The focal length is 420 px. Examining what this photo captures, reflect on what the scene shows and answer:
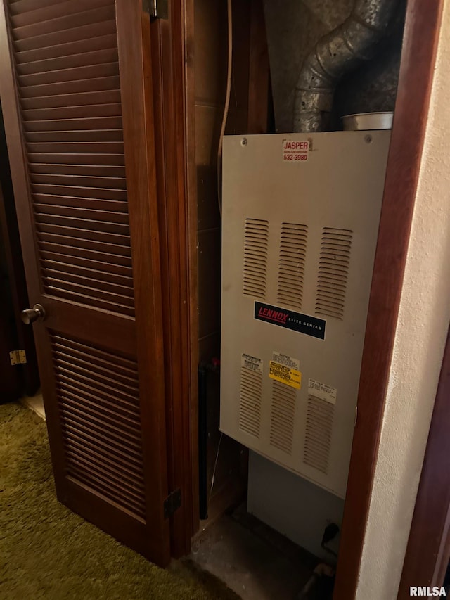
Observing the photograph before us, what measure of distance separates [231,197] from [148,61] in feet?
1.28

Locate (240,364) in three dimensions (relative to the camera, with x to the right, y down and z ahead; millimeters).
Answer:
(49, 199, 1311)

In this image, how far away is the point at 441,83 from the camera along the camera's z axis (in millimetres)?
687

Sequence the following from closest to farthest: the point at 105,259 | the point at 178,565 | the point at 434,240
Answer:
the point at 434,240
the point at 105,259
the point at 178,565

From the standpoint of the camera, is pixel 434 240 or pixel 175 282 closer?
pixel 434 240

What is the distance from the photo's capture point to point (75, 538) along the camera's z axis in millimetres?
1605

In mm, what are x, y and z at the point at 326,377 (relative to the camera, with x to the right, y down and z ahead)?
(269, 204, 1115)

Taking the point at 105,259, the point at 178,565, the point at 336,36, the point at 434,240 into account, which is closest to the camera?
the point at 434,240

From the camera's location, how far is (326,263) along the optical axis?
1.04 meters

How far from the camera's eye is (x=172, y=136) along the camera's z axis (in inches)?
43.5

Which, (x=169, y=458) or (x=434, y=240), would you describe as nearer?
(x=434, y=240)

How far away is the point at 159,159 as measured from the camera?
1.11 m

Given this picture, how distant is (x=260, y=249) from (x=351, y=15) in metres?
0.61

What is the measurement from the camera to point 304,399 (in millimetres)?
1183

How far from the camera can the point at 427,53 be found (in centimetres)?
67

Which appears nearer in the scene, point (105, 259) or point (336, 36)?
point (336, 36)

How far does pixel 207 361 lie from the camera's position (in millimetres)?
1477

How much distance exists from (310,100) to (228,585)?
5.13 ft

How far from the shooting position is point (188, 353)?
4.36 ft

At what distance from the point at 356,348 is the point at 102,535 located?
49.5 inches

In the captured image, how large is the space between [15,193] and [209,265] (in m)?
0.69

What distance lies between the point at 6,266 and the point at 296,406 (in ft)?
6.02

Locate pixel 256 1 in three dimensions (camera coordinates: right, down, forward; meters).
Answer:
(0.10, -0.92, 1.30)
